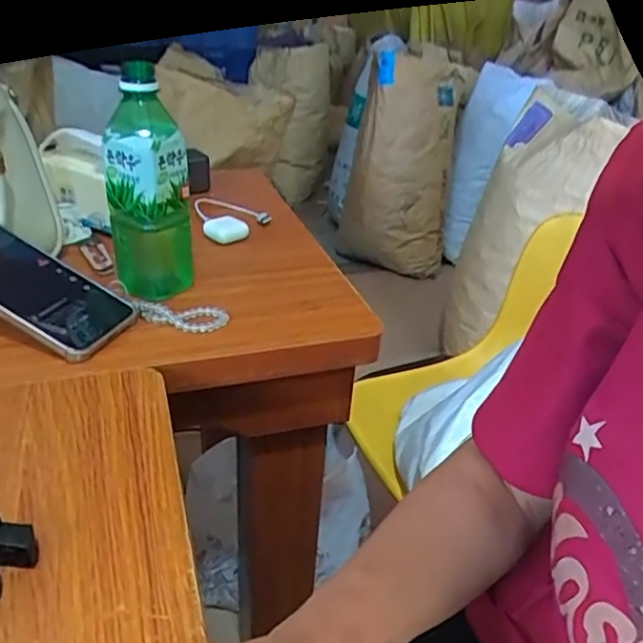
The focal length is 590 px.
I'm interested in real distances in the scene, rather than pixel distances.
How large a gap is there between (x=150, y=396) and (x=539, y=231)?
657 millimetres

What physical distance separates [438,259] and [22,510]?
1.626 metres

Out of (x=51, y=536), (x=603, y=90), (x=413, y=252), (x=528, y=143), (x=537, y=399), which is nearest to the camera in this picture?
(x=537, y=399)

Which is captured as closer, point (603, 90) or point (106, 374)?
point (106, 374)

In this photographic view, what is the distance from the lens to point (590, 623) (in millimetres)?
253

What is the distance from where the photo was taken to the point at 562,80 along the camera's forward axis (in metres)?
2.095

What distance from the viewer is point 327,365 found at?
0.525 m

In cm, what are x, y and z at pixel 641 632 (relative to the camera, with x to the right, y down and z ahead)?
(12.8, 12.4, 23.6)

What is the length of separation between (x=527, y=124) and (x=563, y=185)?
0.154m

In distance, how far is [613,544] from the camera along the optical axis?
241mm

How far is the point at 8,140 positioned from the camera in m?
0.521

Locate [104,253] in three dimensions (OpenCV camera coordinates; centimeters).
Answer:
(-22.7, -7.1, 61.6)

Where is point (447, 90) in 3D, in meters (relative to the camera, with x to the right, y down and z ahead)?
(0.360, -0.659, 1.680)

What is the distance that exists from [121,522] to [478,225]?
1063 millimetres

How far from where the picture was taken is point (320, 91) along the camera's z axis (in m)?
1.922

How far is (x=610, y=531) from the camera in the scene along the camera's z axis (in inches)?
9.55

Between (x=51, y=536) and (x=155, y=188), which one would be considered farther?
(x=155, y=188)

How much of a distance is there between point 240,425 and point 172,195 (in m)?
0.218

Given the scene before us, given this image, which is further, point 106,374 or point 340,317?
point 340,317

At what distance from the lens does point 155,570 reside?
313 millimetres

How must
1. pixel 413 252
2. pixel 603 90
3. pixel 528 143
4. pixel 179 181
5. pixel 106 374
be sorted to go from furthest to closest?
1. pixel 603 90
2. pixel 413 252
3. pixel 528 143
4. pixel 179 181
5. pixel 106 374

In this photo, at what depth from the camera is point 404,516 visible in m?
0.317

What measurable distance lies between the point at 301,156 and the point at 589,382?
2029 mm
